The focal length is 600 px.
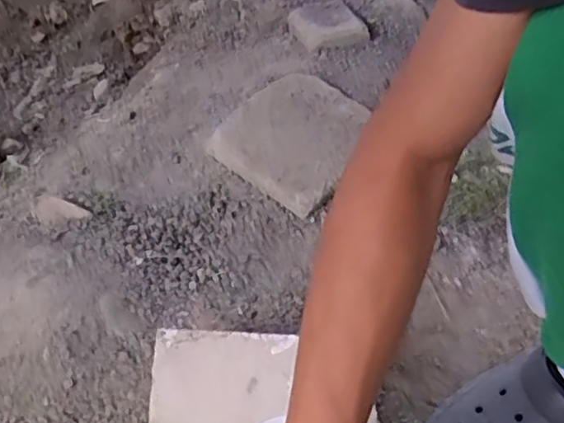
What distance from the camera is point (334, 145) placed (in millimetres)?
804

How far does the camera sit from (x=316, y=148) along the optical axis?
0.79 m

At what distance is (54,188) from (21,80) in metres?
0.60

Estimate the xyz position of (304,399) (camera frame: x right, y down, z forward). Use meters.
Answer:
(0.014, 0.118, 0.374)

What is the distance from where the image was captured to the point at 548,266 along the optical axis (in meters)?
0.36

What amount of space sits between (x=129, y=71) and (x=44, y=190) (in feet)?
1.55

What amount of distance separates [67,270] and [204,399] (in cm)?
31.3

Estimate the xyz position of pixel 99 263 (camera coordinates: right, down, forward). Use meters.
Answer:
(-0.232, 0.066, 0.758)

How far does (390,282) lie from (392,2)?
81.1 centimetres

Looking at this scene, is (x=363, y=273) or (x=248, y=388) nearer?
(x=363, y=273)

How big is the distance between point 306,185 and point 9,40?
1.06m

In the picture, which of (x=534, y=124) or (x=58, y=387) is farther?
(x=58, y=387)

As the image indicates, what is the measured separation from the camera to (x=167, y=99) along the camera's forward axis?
1.00 meters

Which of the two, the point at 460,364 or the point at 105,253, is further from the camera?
the point at 105,253

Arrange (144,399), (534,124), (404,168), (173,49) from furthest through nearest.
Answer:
(173,49), (144,399), (404,168), (534,124)

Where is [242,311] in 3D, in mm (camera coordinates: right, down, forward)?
(-47, 116, 694)

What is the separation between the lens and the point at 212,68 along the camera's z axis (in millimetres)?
1052

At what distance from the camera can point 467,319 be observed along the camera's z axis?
67.8cm

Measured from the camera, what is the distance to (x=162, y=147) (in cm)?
88.7

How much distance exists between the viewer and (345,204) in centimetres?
37.4

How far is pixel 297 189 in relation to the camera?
0.76m

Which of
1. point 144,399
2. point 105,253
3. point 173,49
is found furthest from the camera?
point 173,49

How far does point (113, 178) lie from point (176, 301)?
27.2 centimetres
